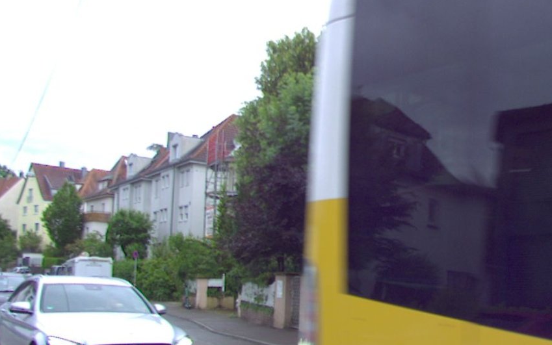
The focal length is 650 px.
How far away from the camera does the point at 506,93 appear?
2402mm

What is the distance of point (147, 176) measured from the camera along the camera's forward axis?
65001 mm

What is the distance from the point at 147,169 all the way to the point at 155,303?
53.9 metres

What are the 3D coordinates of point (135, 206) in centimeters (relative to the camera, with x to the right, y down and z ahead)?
(-1323, 336, 6694)

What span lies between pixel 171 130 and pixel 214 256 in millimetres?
38016

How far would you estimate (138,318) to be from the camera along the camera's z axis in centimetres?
820

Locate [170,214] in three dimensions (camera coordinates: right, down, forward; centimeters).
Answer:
(-852, 350, 5654)

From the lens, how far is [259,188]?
19.6 m

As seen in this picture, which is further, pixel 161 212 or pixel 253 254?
pixel 161 212

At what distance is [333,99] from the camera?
3.26 meters

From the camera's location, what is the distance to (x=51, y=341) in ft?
25.6

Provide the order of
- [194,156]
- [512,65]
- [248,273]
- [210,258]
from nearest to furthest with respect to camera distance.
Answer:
[512,65], [248,273], [210,258], [194,156]

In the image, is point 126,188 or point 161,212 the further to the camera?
point 126,188

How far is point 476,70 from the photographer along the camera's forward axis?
2.38 m

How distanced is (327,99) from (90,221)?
81.7 meters

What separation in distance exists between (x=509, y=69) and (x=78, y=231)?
84.8 meters

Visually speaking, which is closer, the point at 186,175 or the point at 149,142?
the point at 186,175

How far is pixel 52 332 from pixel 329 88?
5.90 meters

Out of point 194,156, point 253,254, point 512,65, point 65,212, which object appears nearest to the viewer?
point 512,65

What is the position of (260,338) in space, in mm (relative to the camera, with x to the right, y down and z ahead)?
(-409, 4191, 16960)

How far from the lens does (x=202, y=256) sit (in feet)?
114

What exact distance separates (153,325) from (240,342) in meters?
7.56

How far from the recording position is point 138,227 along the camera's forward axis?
55.7 m
